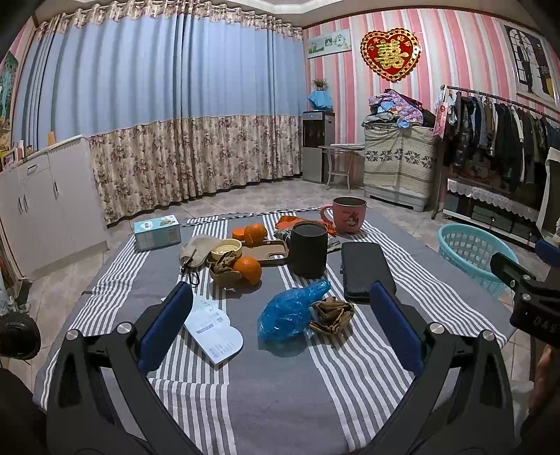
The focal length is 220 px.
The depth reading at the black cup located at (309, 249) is 0.326 m.
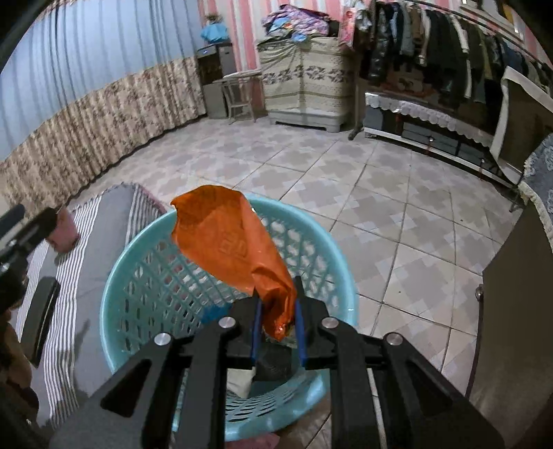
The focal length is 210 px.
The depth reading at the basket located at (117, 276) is 0.181 m.
